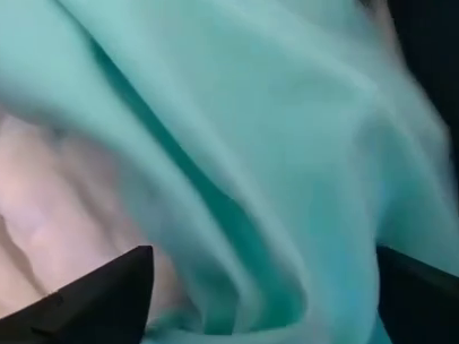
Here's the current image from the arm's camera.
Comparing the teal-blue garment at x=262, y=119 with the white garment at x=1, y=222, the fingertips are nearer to the teal-blue garment.
